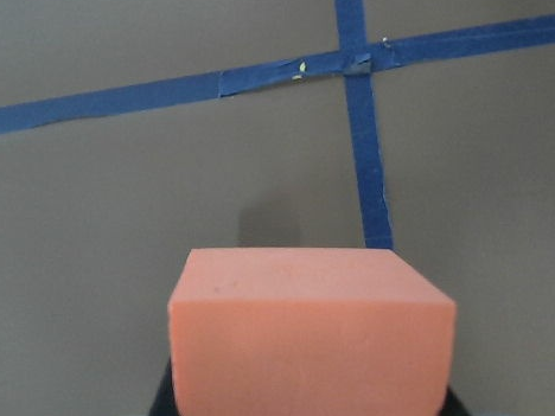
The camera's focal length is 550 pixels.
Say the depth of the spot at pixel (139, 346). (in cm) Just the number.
21.0
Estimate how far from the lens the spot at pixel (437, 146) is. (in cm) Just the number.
19.8
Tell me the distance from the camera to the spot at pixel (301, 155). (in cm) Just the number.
20.0
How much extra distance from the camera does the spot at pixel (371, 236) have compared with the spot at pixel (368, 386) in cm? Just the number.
8.0
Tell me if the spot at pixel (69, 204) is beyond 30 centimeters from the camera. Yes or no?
no
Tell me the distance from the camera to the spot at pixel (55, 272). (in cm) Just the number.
20.9
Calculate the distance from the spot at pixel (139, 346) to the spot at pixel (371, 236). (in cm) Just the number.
9.7
